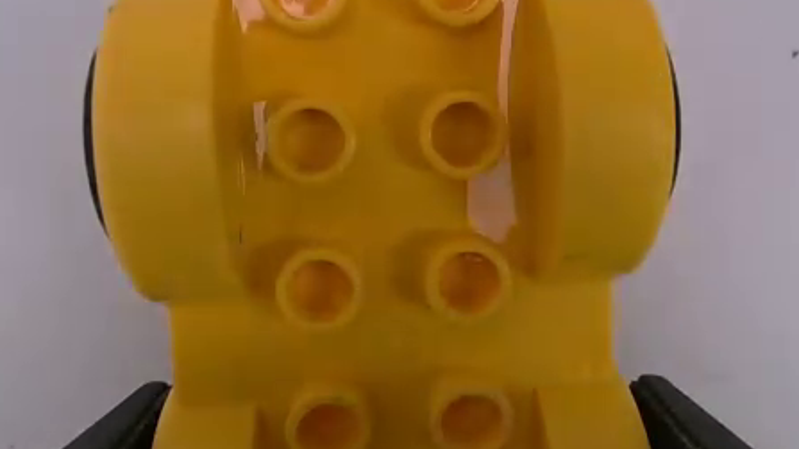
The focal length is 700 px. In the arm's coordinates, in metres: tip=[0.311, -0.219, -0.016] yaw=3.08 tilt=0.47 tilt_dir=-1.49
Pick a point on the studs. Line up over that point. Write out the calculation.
Studs: pixel (320, 290)
Where the gripper would land: (408, 419)
Error right in the image ≈ -0.008 m
Error up in the image ≈ 0.022 m
Image right, in the arm's axes = (cos(yaw), sin(yaw)) = (cos(3.08), sin(3.08)) = (-0.998, 0.062)
Image up, in the arm's axes = (-sin(yaw), cos(yaw)) = (-0.062, -0.998)
Move = error right · image right + error up · image up = -0.008 · (-0.998, 0.062) + 0.022 · (-0.062, -0.998) = (0.007, -0.022) m
Target = tip + move = (0.311, -0.219) + (0.007, -0.022) = (0.318, -0.241) m
Distance to move = √(0.007² + (-0.022)²) = 0.023 m
Lined up before moving (within 0.02 m)? 0.023 ≥ 0.02, so no
